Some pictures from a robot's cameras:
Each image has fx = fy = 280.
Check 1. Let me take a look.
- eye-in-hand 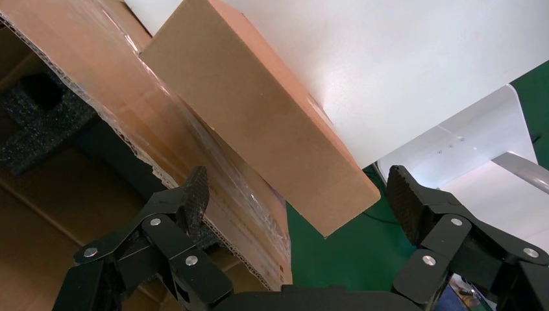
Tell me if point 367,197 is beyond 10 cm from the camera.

Yes.

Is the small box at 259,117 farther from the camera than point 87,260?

Yes.

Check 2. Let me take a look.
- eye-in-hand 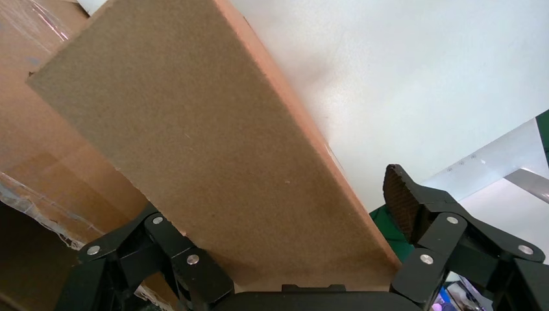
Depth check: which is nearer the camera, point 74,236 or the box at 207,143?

The box at 207,143.

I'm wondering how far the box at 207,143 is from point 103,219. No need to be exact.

11 cm.

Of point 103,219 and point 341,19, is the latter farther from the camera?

Yes.

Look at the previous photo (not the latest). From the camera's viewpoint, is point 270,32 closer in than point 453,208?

No.

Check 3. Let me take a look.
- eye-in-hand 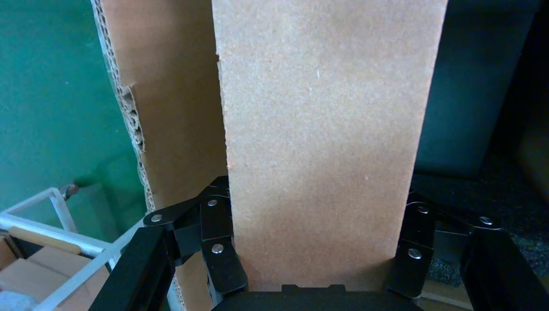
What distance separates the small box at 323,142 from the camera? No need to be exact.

8 cm.

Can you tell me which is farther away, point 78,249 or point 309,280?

Point 78,249.

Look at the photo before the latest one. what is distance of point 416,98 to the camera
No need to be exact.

32 cm.

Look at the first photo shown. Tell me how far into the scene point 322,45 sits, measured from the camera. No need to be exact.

37 cm.

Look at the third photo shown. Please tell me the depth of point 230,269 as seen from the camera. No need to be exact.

9 cm.

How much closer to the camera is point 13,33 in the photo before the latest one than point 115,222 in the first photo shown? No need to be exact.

32 cm.

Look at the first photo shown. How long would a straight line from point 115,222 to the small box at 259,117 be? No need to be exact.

45 cm.

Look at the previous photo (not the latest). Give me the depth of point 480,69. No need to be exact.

31 cm.

